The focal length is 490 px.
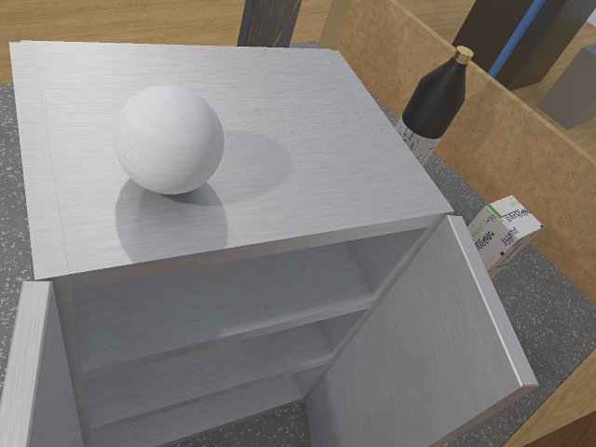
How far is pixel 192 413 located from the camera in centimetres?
61.3

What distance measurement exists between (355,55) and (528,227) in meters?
0.848

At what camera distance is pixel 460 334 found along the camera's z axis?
0.357 metres

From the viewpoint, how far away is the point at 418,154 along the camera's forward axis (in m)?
0.930

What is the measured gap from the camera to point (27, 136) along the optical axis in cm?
31.7

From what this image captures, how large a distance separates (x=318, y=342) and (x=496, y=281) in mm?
505

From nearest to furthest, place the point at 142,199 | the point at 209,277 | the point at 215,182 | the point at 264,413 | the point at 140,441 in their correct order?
the point at 142,199, the point at 215,182, the point at 209,277, the point at 140,441, the point at 264,413

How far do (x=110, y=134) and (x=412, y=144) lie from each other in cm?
67.9

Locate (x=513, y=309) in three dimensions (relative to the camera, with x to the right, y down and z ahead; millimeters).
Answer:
(398, 159, 898)

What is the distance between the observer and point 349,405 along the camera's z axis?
53.5 centimetres

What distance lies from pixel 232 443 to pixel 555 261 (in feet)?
2.833

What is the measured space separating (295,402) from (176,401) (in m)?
0.225

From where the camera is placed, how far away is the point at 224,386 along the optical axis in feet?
1.682

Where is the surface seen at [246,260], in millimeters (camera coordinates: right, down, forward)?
(-49, 35, 463)

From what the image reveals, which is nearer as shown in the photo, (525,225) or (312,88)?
(312,88)

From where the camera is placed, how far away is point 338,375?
0.570 m

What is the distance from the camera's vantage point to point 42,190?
293 millimetres

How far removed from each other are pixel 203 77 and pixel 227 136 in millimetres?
74

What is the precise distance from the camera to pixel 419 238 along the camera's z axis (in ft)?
1.324

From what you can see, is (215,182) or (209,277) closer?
(215,182)

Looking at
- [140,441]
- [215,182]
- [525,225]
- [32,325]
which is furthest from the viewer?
[525,225]

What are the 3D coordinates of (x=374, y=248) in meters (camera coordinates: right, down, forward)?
(0.073, 0.023, 0.463)
